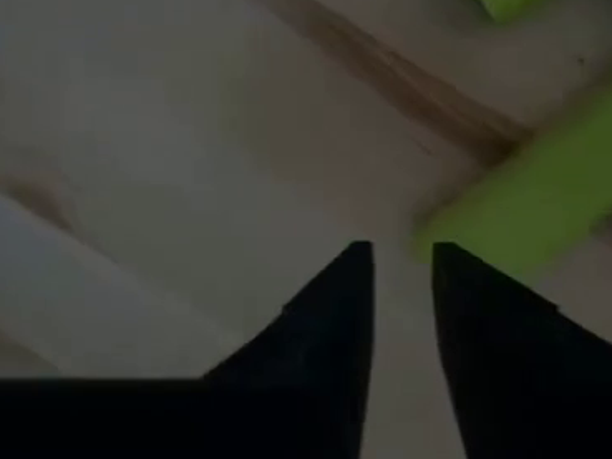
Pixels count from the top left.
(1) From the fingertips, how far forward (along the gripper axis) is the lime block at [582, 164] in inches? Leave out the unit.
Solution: 1.1
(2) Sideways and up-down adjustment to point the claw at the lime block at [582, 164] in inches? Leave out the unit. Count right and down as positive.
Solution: [+1.8, -0.4]
